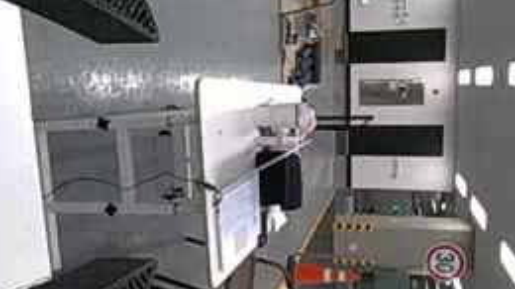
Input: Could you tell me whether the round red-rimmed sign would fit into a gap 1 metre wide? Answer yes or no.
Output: Yes.
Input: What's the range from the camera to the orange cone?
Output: 4.88 metres.
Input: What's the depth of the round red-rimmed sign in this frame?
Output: 5.07 metres.
